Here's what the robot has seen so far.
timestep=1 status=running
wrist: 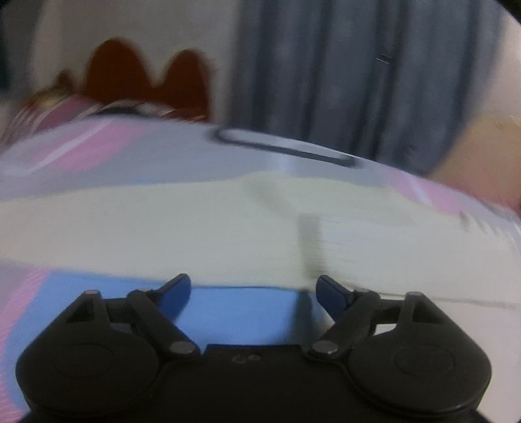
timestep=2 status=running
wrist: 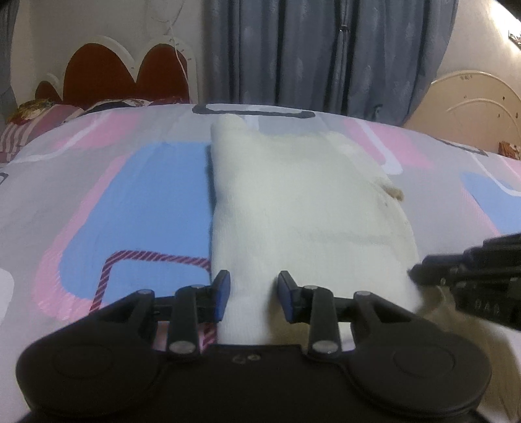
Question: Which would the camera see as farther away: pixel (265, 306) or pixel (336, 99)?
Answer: pixel (336, 99)

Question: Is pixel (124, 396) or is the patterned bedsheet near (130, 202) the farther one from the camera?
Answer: patterned bedsheet near (130, 202)

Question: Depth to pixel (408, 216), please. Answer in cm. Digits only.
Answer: 23.4

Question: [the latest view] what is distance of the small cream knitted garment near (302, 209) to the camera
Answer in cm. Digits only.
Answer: 19.0

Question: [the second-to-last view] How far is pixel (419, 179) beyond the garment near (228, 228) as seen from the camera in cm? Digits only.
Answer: 15.5

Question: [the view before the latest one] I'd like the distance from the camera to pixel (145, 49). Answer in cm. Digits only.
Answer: 101.1

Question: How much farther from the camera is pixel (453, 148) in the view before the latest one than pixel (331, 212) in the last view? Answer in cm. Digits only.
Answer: 72.5

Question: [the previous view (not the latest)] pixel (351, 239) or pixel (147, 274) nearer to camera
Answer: pixel (147, 274)

